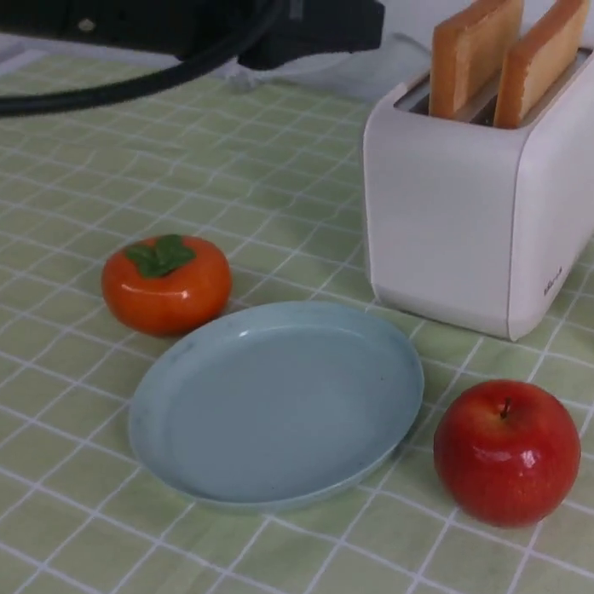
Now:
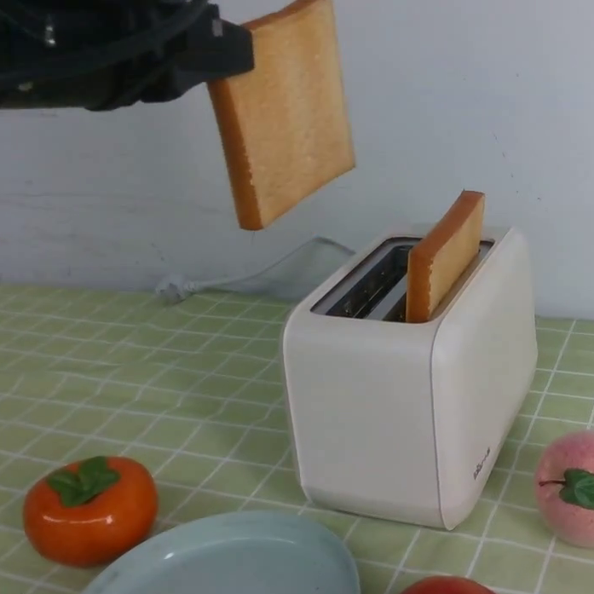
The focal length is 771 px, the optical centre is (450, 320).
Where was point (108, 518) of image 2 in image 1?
[184, 293]
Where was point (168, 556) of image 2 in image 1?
[241, 334]
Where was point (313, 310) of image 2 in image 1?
[396, 106]
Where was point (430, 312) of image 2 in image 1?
[520, 119]
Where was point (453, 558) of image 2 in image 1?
[514, 367]
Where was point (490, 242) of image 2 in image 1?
[588, 50]
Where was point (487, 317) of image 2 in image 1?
[578, 128]
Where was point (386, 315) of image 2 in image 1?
[473, 118]
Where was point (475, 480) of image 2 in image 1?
[545, 296]
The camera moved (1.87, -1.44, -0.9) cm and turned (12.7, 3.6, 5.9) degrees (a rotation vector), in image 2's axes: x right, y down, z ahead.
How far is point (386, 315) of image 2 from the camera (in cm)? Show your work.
Same point in image 1: (473, 118)
Lens distortion: small
Corrected for the turn = (473, 118) rotated by (-12.7, -3.6, -5.9) degrees = (413, 294)
Disparity in x = 413 - 386 = 27 px
Pixels from centre = 413 - 450 = -37 px
Depth = (focal length * move right - pixels from centre * move ahead) / disparity = (771 * 1.87 - (-37) * (-0.9)) / 27 = (1441.77 - 33.3) / 27 = 1408.47 / 27 = 52.2 cm
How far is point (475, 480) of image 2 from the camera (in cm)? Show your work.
Same point in image 1: (545, 296)
Lens distortion: small
Corrected for the turn = (545, 296) rotated by (-12.7, -3.6, -5.9) degrees = (503, 461)
Disparity in x = 503 - 475 = 28 px
Pixels from centre = 503 - 450 = 53 px
Depth = (focal length * move right - pixels from centre * move ahead) / disparity = (771 * 1.87 - 53 * (-0.9)) / 28 = (1441.77 - (-47.7)) / 28 = 1489.47 / 28 = 53.2 cm
